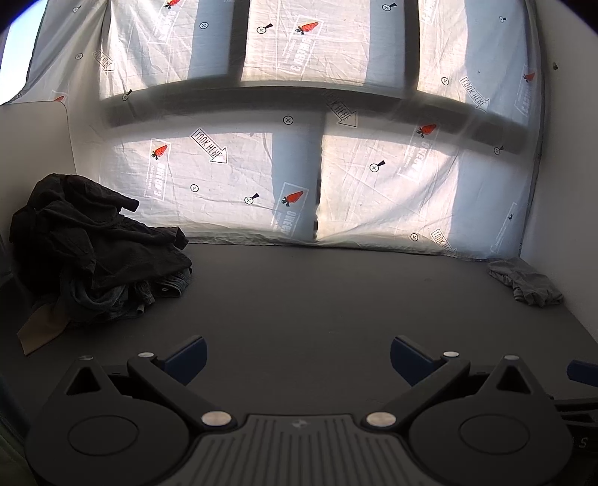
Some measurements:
What's the camera's distance to the spot at (332,89), in m?
Around 0.687 m
What's the distance to the table at (318,299) from the camera position, in m?
Around 0.644 m
how far past the spot at (337,49) is the spot at (469,183), depth-wise
I need it in m.
Around 0.169 m
Range to the spot at (166,457), in m?
Around 0.044 m
Kindly provide the distance between the table at (318,299) and the spot at (113,262). I need it in m.
Around 0.480 m
Quick one: depth of the spot at (113,262), in m?
Around 0.508 m
Looking at this photo, what's the depth of the spot at (294,205), in m?
Around 0.867 m
